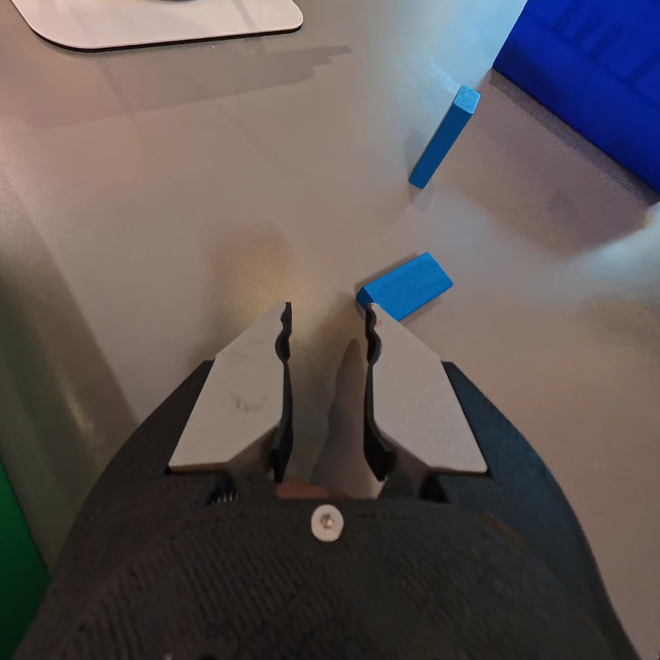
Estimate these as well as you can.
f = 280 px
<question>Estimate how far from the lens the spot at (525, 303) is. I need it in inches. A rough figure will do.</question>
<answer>9 inches.</answer>
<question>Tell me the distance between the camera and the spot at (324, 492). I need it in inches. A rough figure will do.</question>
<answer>5 inches.</answer>
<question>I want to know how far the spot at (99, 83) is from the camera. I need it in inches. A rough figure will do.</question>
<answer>8 inches.</answer>
